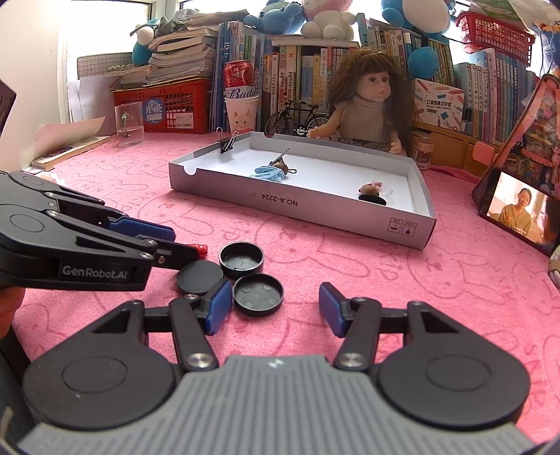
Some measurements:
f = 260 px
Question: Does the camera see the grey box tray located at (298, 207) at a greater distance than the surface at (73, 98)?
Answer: Nope

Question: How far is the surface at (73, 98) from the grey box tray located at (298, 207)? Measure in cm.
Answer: 78.5 cm or so.

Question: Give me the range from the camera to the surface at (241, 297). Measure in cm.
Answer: Its depth is about 16.5 cm.

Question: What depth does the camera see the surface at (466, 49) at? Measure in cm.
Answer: About 41.7 cm.

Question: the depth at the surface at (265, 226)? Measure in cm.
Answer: That's 24.6 cm.

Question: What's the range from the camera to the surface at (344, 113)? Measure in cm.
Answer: About 46.3 cm from the camera.

